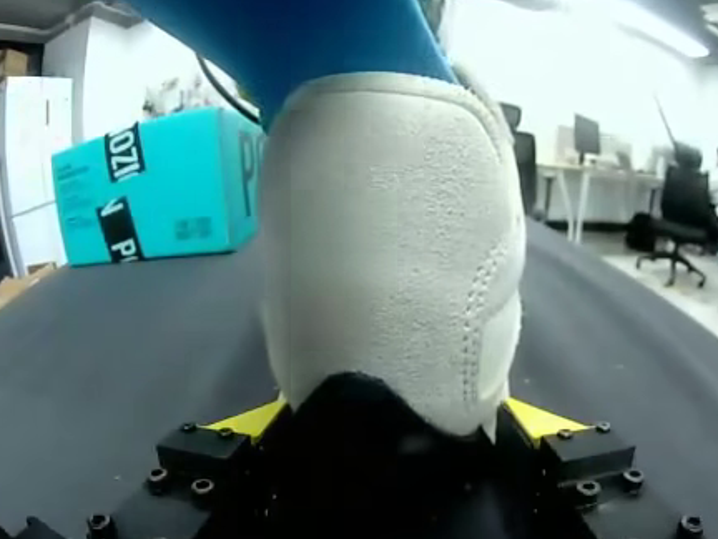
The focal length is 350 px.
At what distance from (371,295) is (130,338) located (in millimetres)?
207

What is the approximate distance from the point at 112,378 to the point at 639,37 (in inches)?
186.87

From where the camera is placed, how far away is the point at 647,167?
2.85m

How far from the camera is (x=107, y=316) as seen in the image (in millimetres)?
232

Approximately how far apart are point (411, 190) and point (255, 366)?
0.451 feet

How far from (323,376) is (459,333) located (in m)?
0.04

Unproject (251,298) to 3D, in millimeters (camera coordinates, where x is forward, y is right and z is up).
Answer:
(254, -80, -21)

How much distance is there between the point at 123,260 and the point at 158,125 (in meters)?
0.17

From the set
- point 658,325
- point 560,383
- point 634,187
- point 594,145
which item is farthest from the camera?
point 634,187

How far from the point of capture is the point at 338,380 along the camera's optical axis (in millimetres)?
81

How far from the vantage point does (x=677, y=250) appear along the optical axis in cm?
194.7

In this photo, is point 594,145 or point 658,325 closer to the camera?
point 658,325

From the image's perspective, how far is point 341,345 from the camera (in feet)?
0.27

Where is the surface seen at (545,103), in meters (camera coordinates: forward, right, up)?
(2.748, 1.741, 1.614)

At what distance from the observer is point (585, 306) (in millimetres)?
209

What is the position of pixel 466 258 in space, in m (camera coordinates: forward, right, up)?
(0.077, 0.024, 0.003)

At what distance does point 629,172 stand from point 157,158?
3.36 m

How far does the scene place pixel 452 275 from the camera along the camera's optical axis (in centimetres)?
7.7

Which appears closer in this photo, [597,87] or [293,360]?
[293,360]

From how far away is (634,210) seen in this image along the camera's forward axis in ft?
9.96

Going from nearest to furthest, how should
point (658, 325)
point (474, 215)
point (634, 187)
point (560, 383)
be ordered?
point (474, 215) → point (560, 383) → point (658, 325) → point (634, 187)

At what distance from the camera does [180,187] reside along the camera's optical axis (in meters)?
0.34

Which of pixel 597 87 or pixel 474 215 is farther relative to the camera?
pixel 597 87
